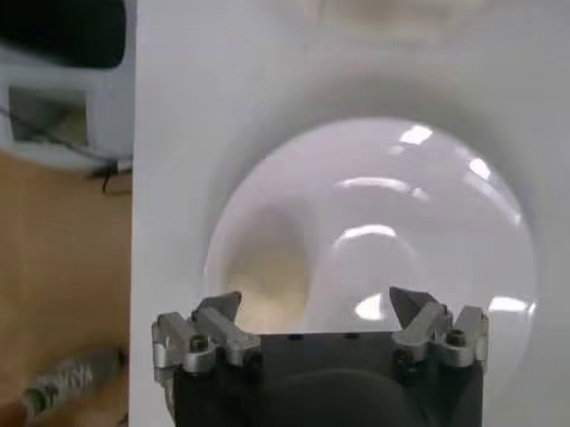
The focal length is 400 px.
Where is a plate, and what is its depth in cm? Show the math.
Pixel: (400, 213)
Edge pixels: (226, 208), (533, 259)
Span in pixels = sqrt((533 - 226)^2 + (259 - 208)^2) = 311 px
True span: about 29.6 cm
Distance from the camera = focal length * true span / span in pixels = 400 * 29.6 / 311 = 38.1 cm
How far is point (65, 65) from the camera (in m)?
0.821
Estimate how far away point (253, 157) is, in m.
0.384
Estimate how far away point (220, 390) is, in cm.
13.7
